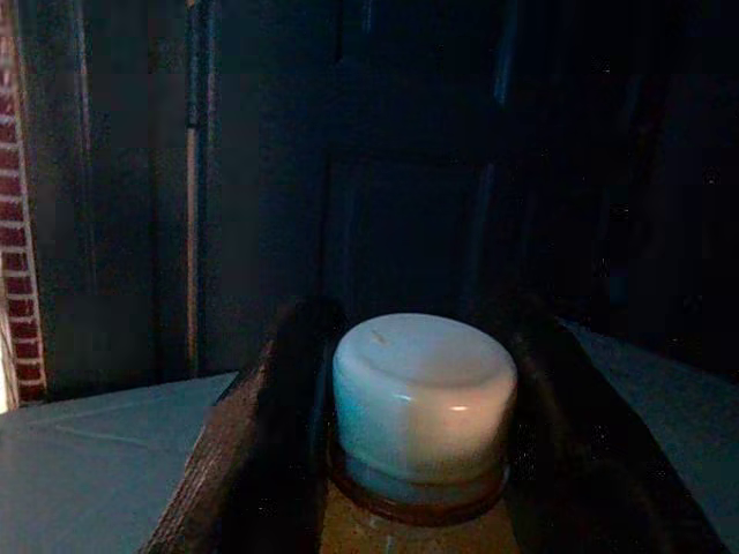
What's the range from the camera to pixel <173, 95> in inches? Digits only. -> 14
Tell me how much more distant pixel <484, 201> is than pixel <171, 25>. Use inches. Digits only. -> 9
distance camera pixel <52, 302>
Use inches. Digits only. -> 14
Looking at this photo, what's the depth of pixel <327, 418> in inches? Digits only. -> 3
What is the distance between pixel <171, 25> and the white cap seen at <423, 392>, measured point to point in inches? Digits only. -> 15
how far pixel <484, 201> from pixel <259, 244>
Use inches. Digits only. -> 12
